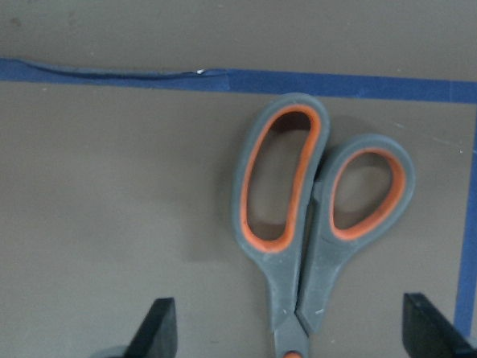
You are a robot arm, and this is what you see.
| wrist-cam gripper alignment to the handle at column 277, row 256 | Left 4 mm / up 20 mm. |
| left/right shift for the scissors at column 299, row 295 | Right 6 mm. |
